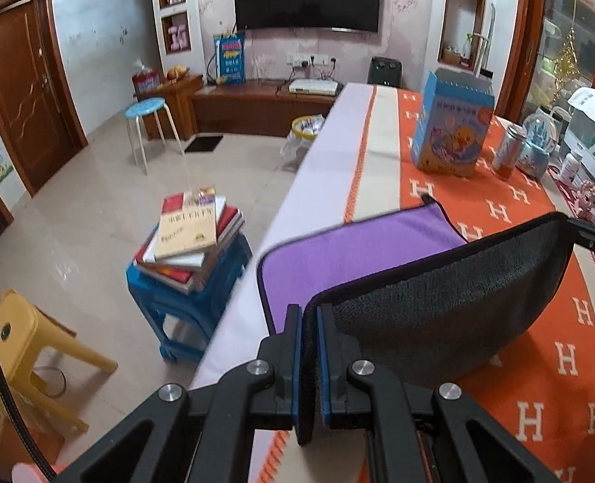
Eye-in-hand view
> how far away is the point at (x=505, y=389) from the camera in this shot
Around 8 in.
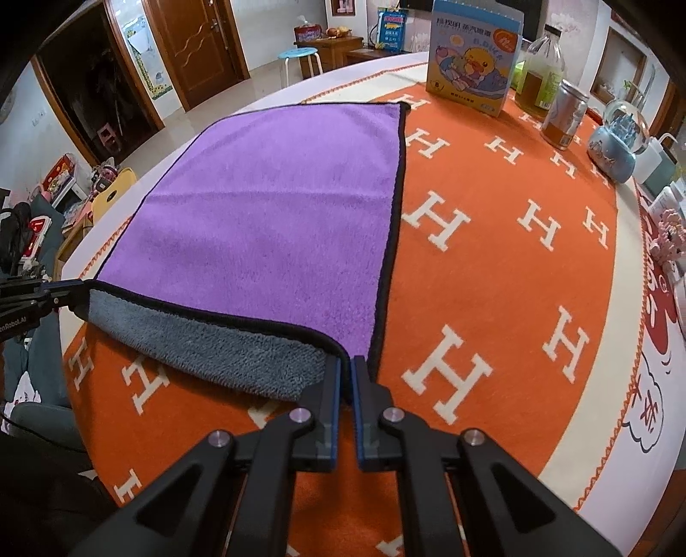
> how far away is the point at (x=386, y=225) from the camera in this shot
Around 8 in.
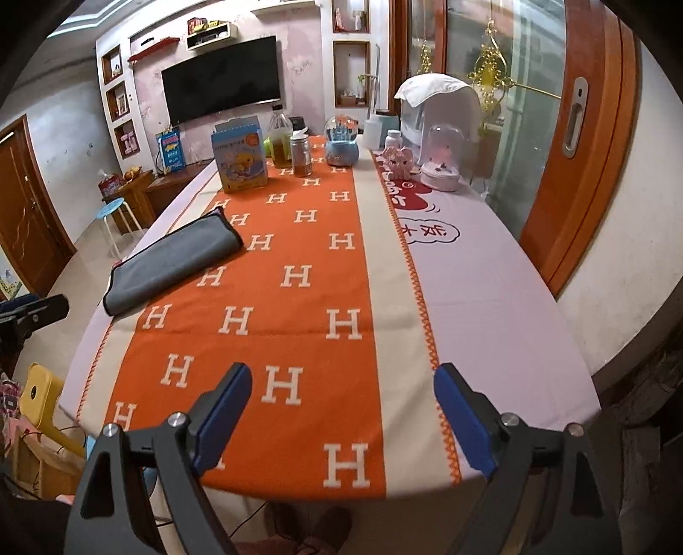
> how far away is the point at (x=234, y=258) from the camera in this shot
Around 17 in.
